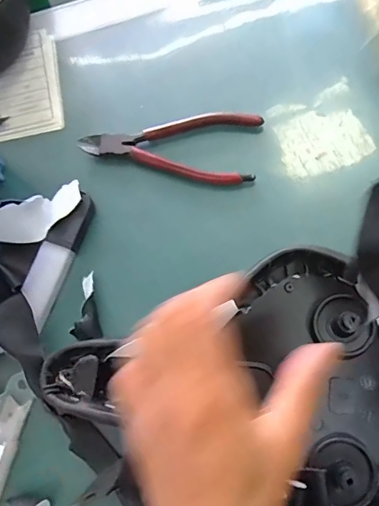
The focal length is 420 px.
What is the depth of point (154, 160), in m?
0.364
